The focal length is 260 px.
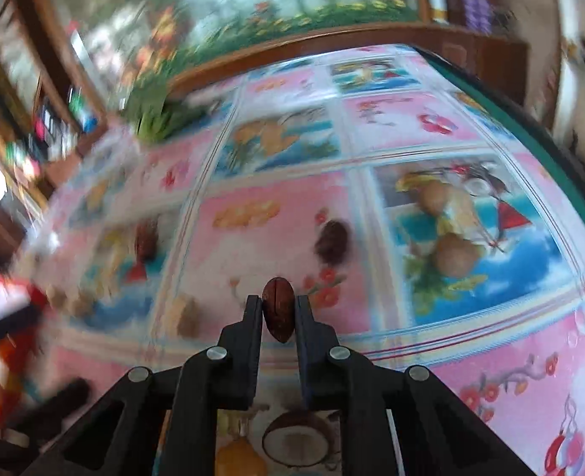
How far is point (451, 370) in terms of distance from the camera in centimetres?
9.8

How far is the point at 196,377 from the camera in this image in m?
0.065

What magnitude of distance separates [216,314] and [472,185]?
205 mm

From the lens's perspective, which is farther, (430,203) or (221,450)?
(430,203)

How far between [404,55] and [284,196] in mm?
395

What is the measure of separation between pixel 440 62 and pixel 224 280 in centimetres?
48.5

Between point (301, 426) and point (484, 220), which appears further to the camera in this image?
point (484, 220)

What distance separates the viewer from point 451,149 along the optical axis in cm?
19.3

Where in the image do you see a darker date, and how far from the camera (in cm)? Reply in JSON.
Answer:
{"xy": [333, 242], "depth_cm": 16.4}

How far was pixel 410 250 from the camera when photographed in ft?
0.480

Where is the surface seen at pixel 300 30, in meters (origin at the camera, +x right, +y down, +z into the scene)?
(0.053, -0.941, 0.912)

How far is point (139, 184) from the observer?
0.968 ft

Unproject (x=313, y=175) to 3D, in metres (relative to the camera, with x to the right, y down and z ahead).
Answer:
(0.018, -0.051, 0.211)

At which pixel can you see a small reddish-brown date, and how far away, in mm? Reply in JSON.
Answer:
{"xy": [278, 309], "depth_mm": 114}

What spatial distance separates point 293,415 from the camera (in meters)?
0.105

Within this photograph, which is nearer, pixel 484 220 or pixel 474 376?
pixel 474 376

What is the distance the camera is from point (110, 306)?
0.576ft

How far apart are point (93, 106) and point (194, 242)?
1.497 metres

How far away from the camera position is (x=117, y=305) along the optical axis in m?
0.174
